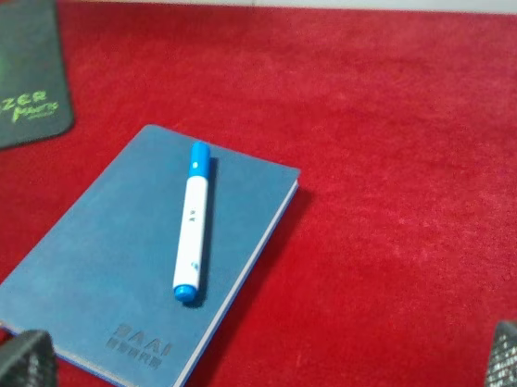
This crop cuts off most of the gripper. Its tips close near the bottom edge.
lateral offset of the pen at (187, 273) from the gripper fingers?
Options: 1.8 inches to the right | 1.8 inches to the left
1.8 inches to the left
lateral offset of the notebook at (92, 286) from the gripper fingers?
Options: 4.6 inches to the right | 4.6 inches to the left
4.6 inches to the left
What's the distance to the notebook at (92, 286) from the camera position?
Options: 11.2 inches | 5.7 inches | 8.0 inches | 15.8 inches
15.8 inches
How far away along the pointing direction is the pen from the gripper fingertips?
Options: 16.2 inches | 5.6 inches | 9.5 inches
9.5 inches
